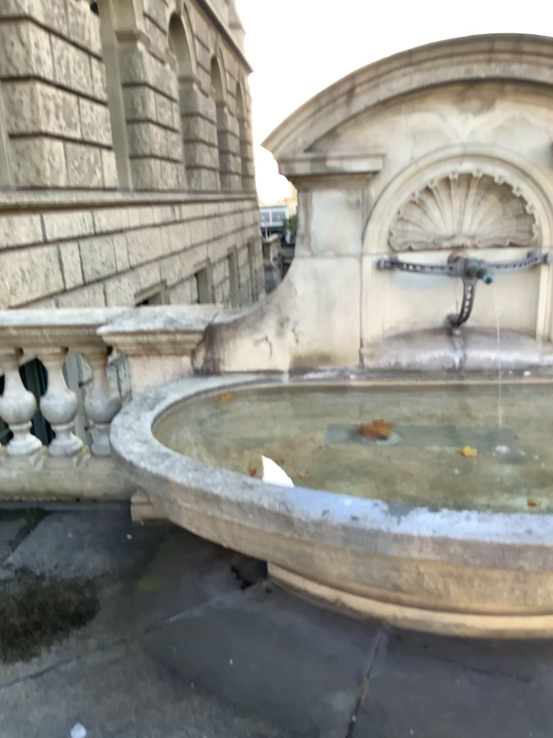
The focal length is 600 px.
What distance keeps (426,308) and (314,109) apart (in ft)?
3.50

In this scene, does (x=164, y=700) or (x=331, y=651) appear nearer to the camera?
(x=164, y=700)

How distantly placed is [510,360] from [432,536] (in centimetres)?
150

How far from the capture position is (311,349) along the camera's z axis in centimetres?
295

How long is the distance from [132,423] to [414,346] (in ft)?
4.57

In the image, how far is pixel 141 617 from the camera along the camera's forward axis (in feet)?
8.02

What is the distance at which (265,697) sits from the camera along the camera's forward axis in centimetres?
203

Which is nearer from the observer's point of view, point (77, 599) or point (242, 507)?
point (242, 507)

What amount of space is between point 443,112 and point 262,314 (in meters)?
1.21

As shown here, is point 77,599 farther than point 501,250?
No

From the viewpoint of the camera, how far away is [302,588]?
253 cm

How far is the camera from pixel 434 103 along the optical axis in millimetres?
2588

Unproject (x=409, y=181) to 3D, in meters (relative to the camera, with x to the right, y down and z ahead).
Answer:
(0.60, -0.81, 2.73)

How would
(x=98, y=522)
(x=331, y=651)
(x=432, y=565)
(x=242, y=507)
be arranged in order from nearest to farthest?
(x=432, y=565), (x=242, y=507), (x=331, y=651), (x=98, y=522)

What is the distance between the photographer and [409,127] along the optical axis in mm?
2627

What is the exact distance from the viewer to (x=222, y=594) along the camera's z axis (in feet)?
8.41

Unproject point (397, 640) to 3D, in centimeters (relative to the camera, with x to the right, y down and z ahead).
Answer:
(45, 104, 225)

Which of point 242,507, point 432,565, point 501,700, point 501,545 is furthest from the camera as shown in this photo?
point 501,700

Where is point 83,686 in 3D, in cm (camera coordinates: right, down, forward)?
(-67, 113, 211)

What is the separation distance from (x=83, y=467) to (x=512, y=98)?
9.30 feet

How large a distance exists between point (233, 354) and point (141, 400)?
55 centimetres

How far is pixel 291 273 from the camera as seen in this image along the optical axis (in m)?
2.84

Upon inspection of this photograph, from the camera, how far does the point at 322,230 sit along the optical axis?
279 centimetres
